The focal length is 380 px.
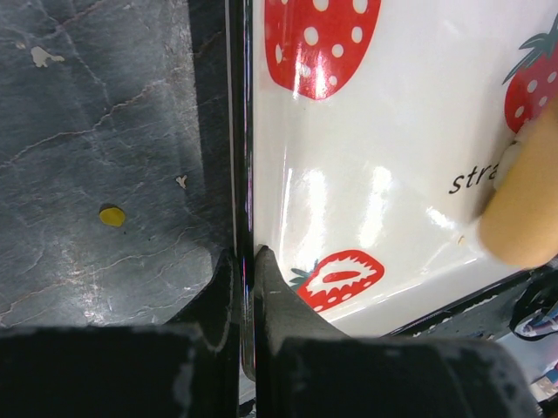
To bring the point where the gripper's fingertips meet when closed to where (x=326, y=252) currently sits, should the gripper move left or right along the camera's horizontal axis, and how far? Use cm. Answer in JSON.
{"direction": "right", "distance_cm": 3.4}

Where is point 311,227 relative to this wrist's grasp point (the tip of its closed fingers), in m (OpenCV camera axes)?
(0.026, -0.011, 0.017)

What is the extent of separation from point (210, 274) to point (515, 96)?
0.521ft

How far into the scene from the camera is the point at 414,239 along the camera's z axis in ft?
0.71

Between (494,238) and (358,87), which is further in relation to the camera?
(494,238)

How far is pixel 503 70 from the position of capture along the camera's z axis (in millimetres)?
163

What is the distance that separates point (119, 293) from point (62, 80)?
8.1cm

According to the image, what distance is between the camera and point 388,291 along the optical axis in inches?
9.39

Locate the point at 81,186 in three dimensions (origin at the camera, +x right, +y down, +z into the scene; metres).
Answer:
(-0.058, -0.007, 0.107)

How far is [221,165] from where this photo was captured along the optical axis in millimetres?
126

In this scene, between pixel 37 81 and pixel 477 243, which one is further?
pixel 477 243

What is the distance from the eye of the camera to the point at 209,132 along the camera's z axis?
11.6 centimetres

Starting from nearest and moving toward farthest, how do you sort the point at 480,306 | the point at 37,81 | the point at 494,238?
the point at 37,81 < the point at 494,238 < the point at 480,306

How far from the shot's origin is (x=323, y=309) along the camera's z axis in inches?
8.43

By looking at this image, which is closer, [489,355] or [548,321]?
[489,355]

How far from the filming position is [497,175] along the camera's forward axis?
21.1cm

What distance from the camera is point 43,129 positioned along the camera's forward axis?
9.2 cm

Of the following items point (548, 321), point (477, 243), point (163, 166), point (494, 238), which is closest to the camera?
point (163, 166)

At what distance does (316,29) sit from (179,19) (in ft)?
0.14

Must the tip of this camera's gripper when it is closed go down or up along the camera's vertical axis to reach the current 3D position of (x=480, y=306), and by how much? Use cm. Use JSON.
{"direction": "down", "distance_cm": 6.8}

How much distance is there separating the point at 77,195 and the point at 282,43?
0.07m

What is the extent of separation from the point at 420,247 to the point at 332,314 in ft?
0.21

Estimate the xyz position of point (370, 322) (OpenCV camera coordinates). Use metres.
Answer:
(0.058, 0.073, 0.247)

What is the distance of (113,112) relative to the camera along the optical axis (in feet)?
0.32

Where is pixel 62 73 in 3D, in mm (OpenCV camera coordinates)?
(-52, -33, 87)

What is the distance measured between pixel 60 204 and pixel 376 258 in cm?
15.7

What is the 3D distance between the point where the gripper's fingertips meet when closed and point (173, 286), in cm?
3.3
